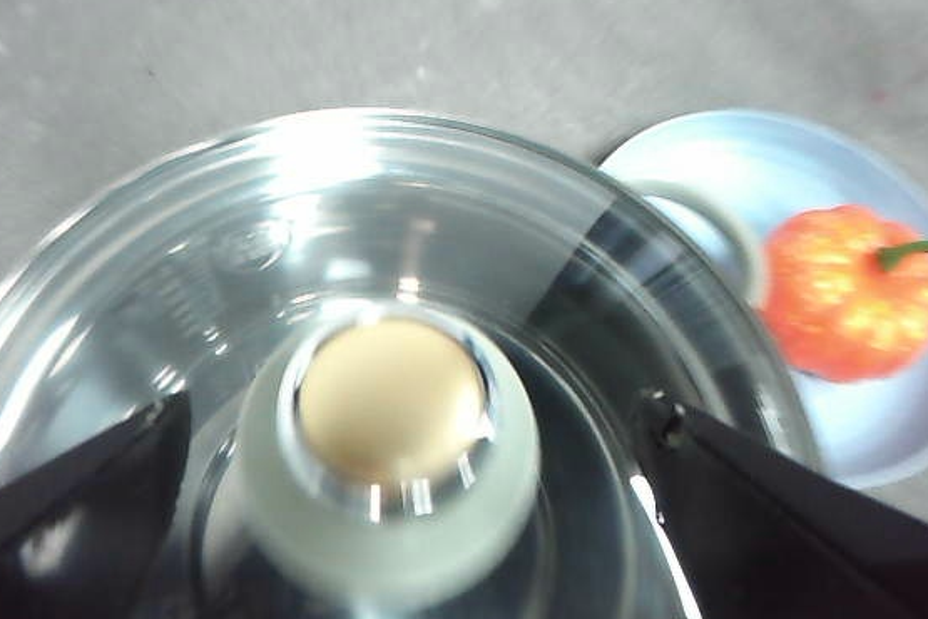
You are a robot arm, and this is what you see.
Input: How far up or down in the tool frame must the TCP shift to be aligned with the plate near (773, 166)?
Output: It's 2.9 cm down in the gripper's frame.
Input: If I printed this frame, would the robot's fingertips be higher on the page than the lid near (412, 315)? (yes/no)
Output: No.
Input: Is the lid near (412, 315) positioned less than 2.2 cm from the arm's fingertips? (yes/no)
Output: No
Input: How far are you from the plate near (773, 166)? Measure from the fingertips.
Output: That's about 36.2 cm.
